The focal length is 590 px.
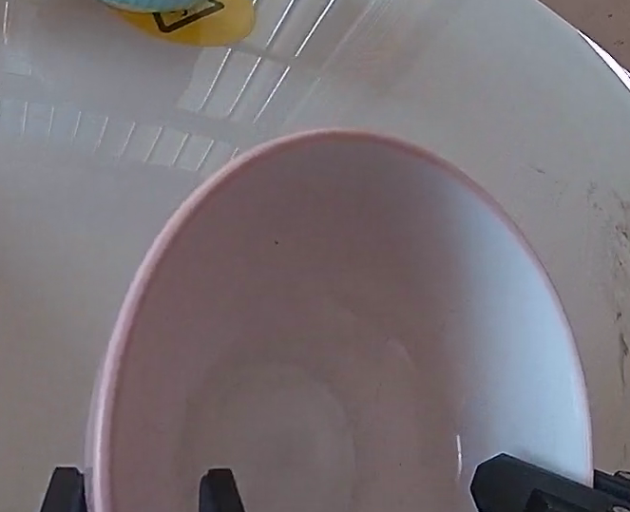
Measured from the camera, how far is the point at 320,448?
17.2 centimetres

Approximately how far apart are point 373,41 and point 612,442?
1.001ft

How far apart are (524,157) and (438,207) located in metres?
0.29

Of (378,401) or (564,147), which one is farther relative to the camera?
(564,147)

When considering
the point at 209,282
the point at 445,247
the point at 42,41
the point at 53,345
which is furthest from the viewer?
the point at 42,41

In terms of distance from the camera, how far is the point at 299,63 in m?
0.34

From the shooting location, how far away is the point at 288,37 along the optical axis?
0.34 m

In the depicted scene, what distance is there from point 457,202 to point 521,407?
65 mm

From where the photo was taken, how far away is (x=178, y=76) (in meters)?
0.28

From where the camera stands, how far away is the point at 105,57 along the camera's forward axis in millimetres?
267

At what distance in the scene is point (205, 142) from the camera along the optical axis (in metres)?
0.27

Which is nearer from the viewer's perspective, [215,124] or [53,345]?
[53,345]

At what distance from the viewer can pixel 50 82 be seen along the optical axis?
24.4 centimetres

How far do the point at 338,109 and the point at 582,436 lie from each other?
0.23 meters

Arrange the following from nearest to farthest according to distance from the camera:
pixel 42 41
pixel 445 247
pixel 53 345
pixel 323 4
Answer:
pixel 445 247, pixel 53 345, pixel 42 41, pixel 323 4

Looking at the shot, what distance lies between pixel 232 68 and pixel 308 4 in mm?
109

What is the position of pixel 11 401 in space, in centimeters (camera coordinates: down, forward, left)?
(4.9, 17.3, 10.1)

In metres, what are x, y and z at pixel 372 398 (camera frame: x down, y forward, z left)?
(0.044, 0.182, -0.020)

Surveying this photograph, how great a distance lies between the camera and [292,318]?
164mm

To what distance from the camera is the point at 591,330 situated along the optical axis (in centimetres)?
36.7

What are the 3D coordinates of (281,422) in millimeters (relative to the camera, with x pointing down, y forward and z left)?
(48, 166, 9)

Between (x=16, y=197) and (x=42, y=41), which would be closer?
(x=16, y=197)

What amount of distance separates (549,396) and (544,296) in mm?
30
